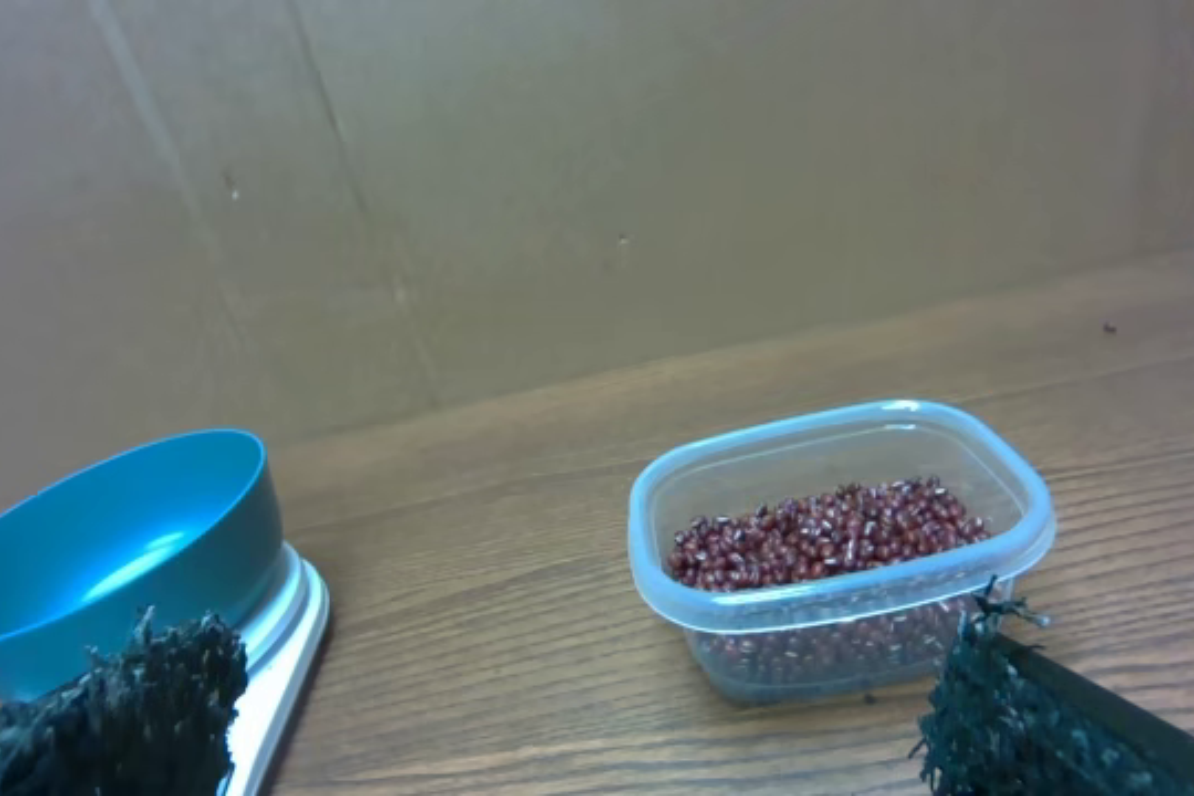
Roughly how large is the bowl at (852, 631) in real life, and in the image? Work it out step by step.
Actual size ≈ 15.1 cm
Edge pixels: (642, 596), (1049, 502)
Size in pixels = √((1049 − 642)² + (596 − 502)²) = 418 px
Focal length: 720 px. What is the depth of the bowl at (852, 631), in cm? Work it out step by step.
Depth = focal length × actual size ÷ size in pixels = 720 × 15.1 ÷ 418 = 26.0 cm
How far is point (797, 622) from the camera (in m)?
0.249
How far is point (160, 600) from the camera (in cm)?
31.1
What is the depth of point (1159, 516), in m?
0.336
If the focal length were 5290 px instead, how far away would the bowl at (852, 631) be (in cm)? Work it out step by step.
Depth = focal length × actual size ÷ size in pixels = 5290 × 15.1 ÷ 418 = 191.1 cm
